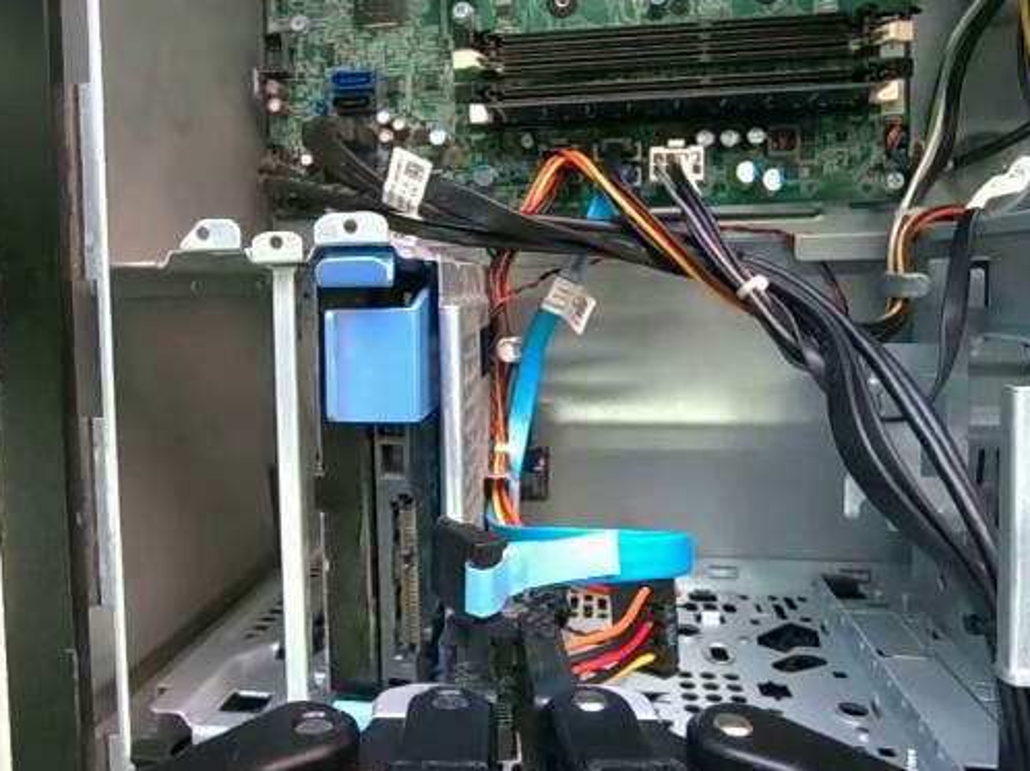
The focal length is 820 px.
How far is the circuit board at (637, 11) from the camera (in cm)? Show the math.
Physical span ≈ 24.3 cm
Endpoints: (267, 11), (909, 11)
Apparent span = 909 - 267 = 642 px
Distance = focal length × physical span / apparent span = 820 × 24.3 / 642 = 31.0 cm
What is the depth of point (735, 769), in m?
0.100
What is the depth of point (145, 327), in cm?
24.8
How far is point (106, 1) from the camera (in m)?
0.230
